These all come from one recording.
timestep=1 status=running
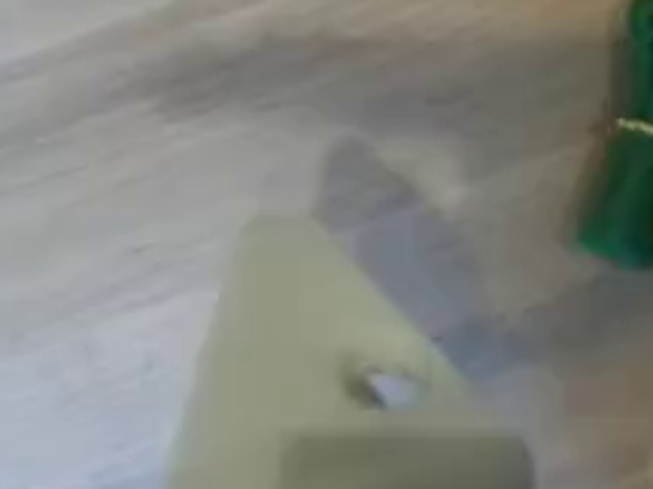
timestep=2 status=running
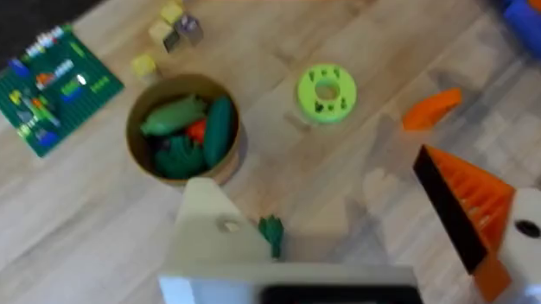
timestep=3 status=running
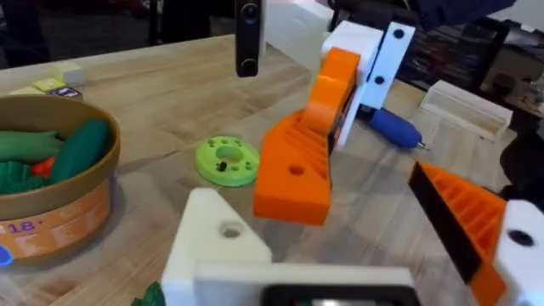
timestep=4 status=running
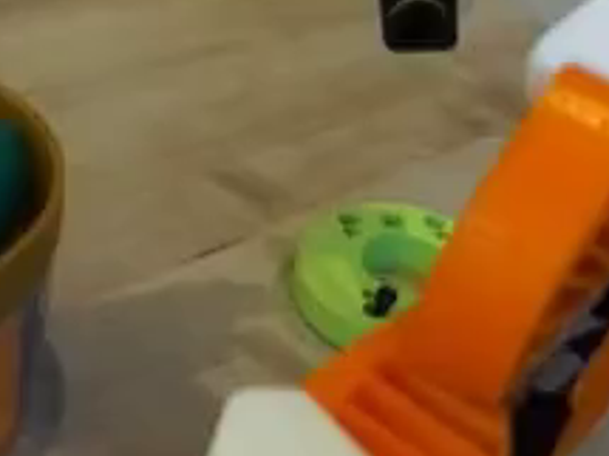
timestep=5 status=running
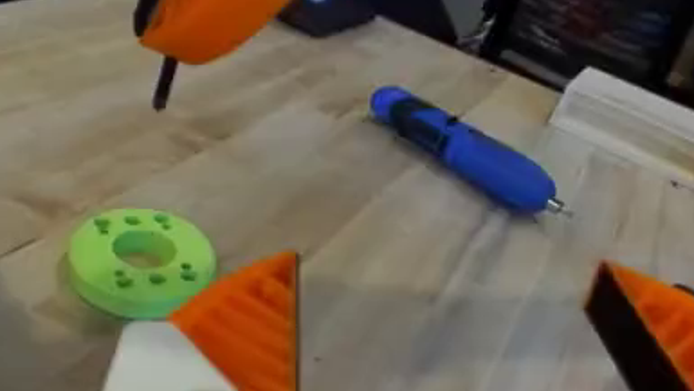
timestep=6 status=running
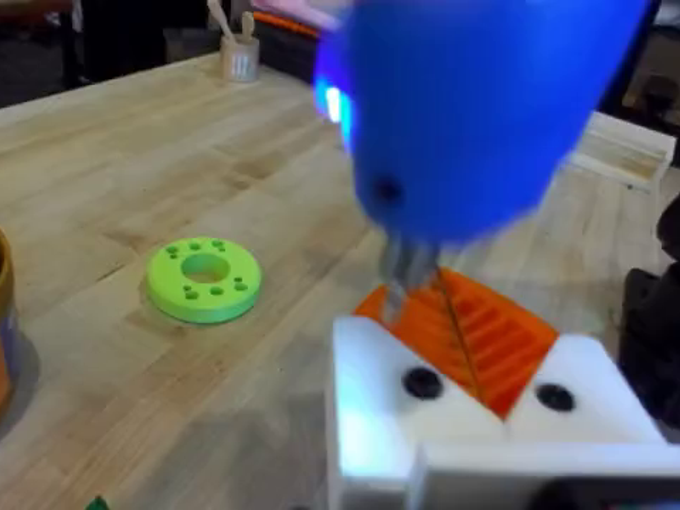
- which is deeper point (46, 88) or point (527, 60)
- Point (46, 88).
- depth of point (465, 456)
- 8.2 centimetres.
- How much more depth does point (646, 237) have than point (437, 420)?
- 53.7 centimetres.
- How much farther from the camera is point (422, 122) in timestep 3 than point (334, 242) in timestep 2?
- 28.2 centimetres.
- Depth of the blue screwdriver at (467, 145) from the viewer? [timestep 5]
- 62.4 centimetres.
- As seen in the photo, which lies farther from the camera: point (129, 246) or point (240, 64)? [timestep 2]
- Point (240, 64).
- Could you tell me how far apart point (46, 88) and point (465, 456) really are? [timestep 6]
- 316.2 centimetres.
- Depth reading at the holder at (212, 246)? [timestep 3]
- 10.6 centimetres.
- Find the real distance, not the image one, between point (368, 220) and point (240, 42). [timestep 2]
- 35.5 centimetres.
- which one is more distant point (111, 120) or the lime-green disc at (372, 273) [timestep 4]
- Point (111, 120).
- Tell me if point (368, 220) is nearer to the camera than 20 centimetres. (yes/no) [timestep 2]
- No.
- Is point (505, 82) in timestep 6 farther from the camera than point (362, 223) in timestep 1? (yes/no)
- No.
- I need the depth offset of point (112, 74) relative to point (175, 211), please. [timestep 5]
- 15.5 centimetres.
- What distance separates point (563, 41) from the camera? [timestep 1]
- 38.3 centimetres.
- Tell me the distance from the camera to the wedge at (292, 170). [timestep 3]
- 15.1 centimetres.
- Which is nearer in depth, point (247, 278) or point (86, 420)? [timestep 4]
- Point (86, 420).
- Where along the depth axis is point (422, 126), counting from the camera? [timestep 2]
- 47.7 centimetres.
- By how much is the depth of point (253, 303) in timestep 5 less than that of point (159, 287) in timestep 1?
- 24.9 centimetres.
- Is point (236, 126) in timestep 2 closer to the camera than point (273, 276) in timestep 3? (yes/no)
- No.
